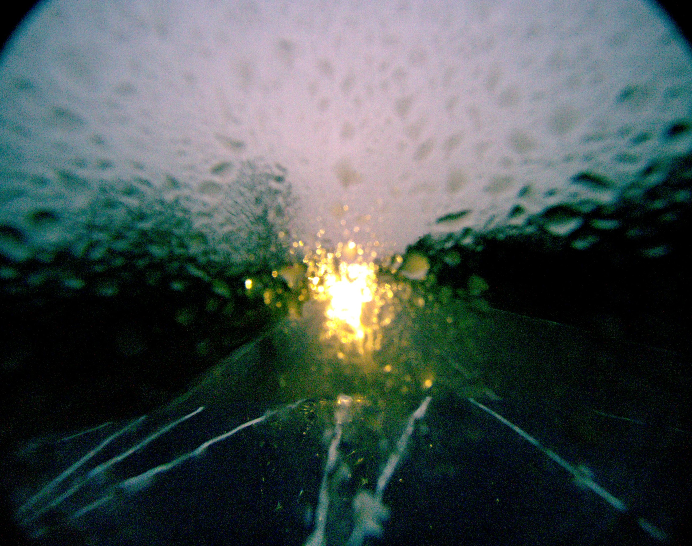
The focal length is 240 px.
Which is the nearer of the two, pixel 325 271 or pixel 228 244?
pixel 325 271

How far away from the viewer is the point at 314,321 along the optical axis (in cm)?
855

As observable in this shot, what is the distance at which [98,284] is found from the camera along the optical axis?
42.2 meters

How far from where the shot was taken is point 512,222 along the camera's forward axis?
15.9m

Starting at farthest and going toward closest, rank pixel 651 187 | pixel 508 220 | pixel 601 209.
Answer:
1. pixel 508 220
2. pixel 601 209
3. pixel 651 187

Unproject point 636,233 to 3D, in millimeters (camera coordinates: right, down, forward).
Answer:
(10608, -1550, 8905)

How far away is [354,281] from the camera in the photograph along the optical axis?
77.8 feet

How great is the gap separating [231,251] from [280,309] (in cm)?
6987

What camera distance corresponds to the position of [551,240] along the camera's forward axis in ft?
41.5

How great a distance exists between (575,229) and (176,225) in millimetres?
43719

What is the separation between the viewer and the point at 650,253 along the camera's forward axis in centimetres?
850

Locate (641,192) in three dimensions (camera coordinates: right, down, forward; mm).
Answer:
(11757, -3339, 9727)

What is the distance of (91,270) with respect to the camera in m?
40.5

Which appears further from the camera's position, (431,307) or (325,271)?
(325,271)

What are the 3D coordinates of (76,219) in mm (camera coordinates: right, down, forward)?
(-44829, -9229, 40162)

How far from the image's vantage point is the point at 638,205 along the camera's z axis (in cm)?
1036

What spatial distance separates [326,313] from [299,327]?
2.54 meters

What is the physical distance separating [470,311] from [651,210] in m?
7.62

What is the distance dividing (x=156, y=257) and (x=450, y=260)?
164ft

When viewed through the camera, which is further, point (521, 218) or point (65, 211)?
point (65, 211)

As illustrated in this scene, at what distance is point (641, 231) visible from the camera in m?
9.96

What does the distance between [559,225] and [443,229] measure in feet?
63.3

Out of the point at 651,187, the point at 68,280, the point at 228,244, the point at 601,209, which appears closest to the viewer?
the point at 651,187
